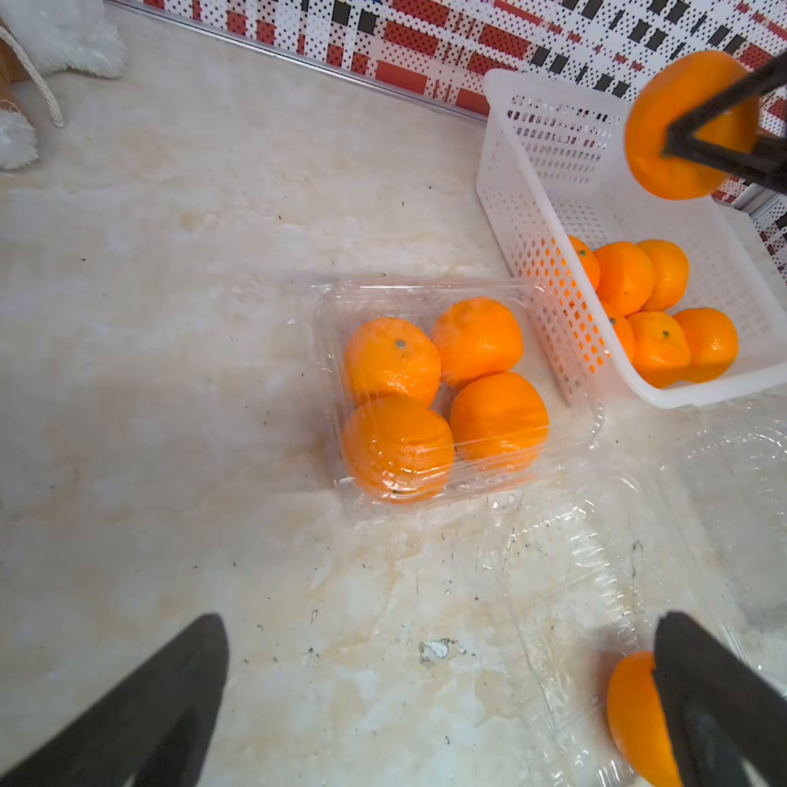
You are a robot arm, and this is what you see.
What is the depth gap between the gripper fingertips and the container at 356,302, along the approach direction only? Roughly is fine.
31 cm
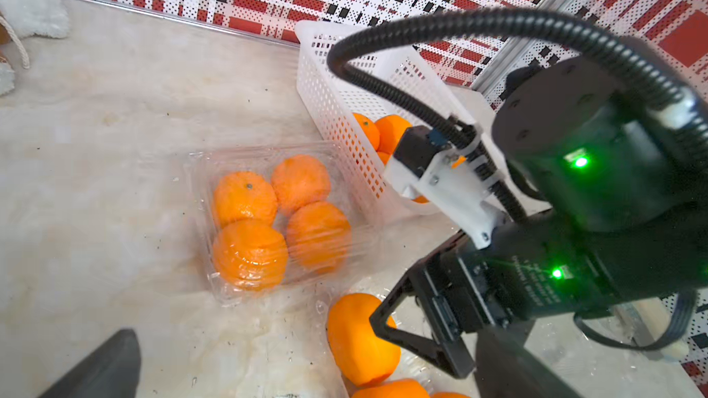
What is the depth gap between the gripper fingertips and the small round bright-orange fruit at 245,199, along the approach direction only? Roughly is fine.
24 cm
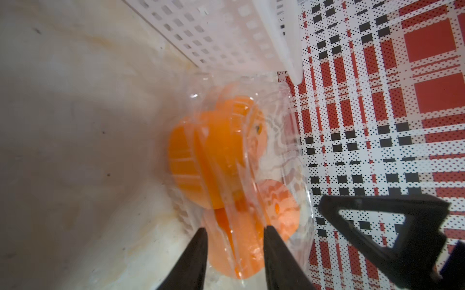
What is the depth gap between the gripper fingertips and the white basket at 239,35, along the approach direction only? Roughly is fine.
8 cm
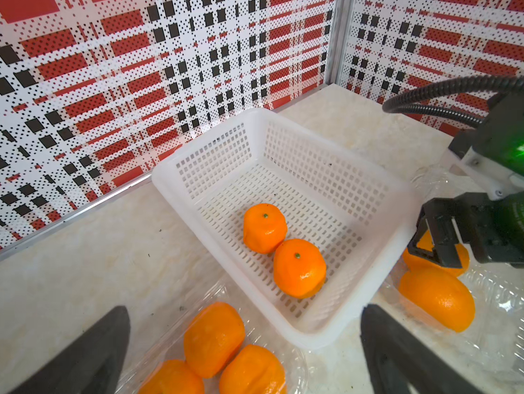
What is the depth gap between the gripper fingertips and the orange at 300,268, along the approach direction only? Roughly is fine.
17 cm
